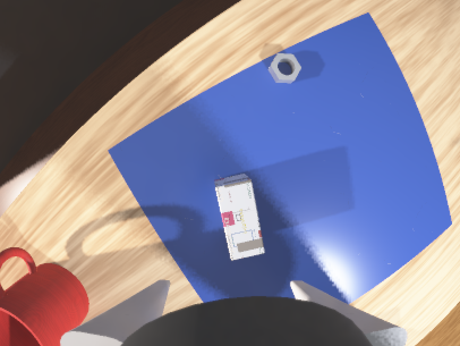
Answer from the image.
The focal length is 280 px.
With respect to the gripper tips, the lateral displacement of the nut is 6 cm right.
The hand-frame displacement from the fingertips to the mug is 17 cm left, 7 cm down and 5 cm forward.
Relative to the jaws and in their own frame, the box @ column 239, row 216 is 1 cm right, 1 cm up and 8 cm forward.
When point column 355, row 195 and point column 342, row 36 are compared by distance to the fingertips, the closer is point column 355, row 195.
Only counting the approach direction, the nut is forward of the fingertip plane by 13 cm.
